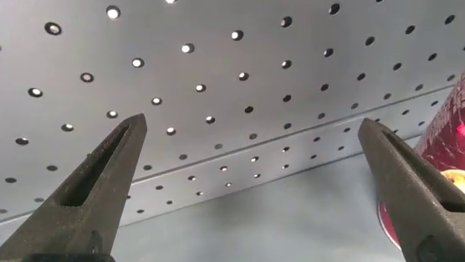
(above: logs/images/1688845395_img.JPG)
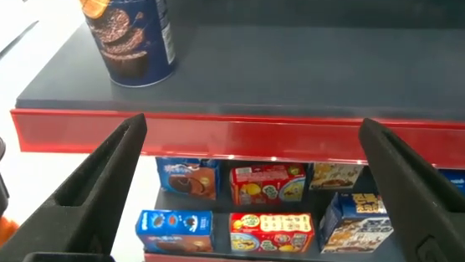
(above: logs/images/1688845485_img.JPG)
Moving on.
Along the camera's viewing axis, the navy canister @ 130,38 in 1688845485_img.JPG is 21.2 centimeters out.
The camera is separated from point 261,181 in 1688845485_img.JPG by 52.8 centimeters.
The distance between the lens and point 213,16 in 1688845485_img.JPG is 33.0 centimeters.
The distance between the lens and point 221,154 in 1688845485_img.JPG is 23.4 centimeters.
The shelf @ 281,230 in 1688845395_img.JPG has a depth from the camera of 20.6 centimeters.
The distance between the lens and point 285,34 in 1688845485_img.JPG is 30.1 centimeters.
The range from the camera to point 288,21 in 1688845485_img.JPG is 31.9 centimeters.
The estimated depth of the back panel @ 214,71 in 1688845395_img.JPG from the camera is 14.1 centimeters.
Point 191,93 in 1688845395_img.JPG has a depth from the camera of 14.7 centimeters.
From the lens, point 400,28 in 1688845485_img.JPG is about 30.9 centimeters away.
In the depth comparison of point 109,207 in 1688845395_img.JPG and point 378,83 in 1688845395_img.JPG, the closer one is point 109,207 in 1688845395_img.JPG.
